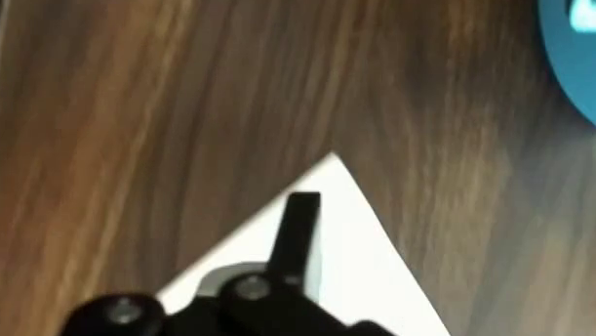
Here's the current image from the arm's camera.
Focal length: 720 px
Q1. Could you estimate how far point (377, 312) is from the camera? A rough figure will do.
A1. 253 mm.

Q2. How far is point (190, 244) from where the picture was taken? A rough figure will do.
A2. 219 mm.

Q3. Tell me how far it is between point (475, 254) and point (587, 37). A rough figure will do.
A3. 95 mm.

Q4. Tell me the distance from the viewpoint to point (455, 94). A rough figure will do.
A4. 255 mm.

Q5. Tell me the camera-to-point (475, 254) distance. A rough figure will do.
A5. 273 mm.

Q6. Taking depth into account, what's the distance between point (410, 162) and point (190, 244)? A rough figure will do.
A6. 82 mm.

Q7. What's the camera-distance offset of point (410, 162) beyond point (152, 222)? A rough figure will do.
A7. 38 mm.

